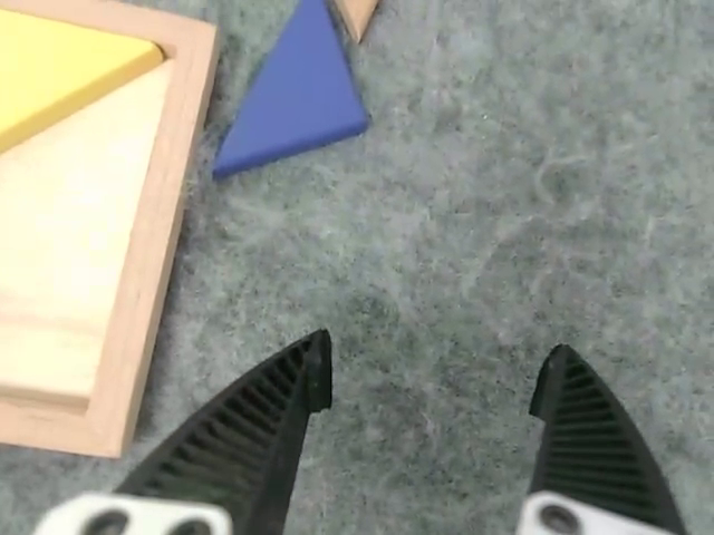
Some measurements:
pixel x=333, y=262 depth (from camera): 15.1 centimetres.
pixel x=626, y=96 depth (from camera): 17.1 centimetres.
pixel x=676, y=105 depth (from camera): 17.3 centimetres.
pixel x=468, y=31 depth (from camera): 16.7 centimetres.
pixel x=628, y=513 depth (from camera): 7.5 centimetres.
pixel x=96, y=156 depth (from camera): 14.4 centimetres.
